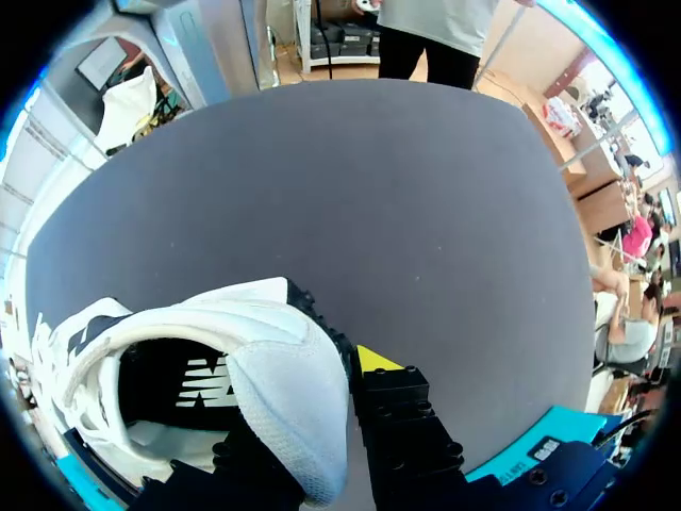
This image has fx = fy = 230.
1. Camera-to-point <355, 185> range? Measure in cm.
23.9
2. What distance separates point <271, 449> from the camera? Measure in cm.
4.8
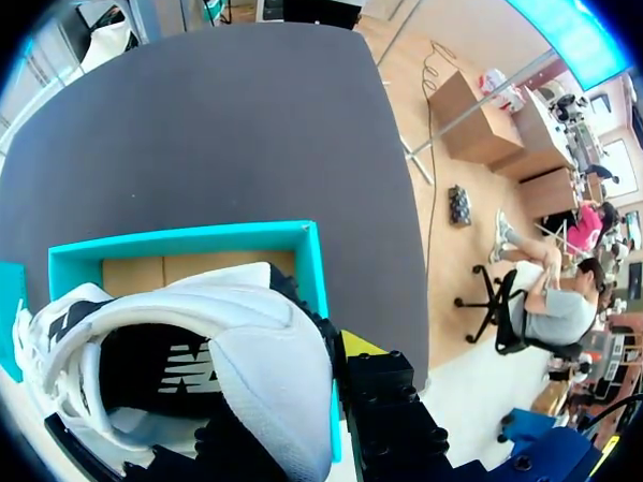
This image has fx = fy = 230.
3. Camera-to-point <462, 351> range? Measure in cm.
126.7
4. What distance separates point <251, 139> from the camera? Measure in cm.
35.5
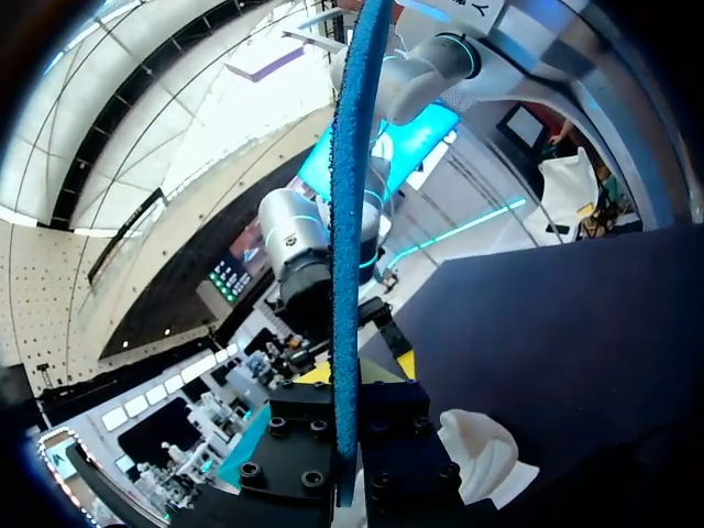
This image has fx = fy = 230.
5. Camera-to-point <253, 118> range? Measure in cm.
416.0
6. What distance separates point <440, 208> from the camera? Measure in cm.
441.5
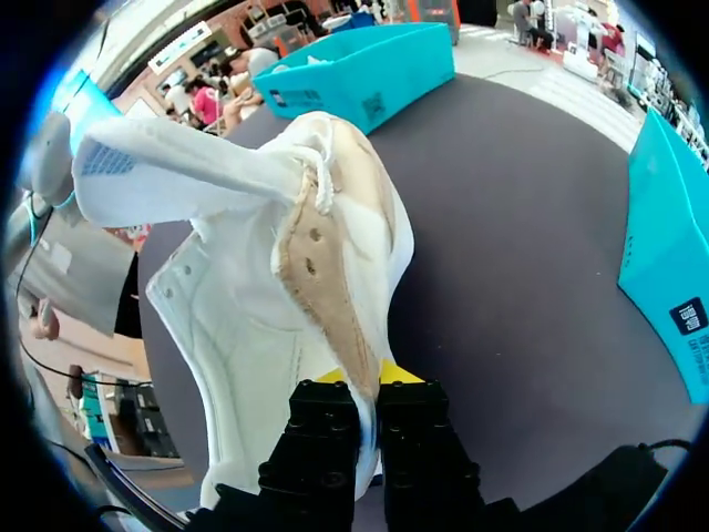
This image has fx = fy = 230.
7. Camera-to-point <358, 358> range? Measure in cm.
8.6
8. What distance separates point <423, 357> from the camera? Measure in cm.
19.5
